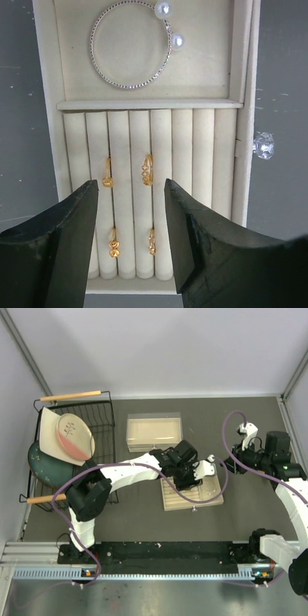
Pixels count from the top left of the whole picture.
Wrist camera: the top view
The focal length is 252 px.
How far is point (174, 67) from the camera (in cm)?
17.5
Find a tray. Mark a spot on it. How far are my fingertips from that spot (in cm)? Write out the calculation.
Where the fingertips would meet: at (129, 186), depth ~ 14.9 cm
Tray: at (202, 154), depth ~ 17.9 cm
Ahead = object depth - fingertip depth = 17.9 - 14.9 = 3.0 cm
Right of the fingertips ~ 5.2 cm
Down from the fingertips ~ -1.9 cm
Total distance = sqrt(ahead**2 + right**2 + down**2) = sqrt(3.0**2 + 5.2**2 + (-1.9)**2) = 6.3 cm
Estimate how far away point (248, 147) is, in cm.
16.5
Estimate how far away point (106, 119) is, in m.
0.180
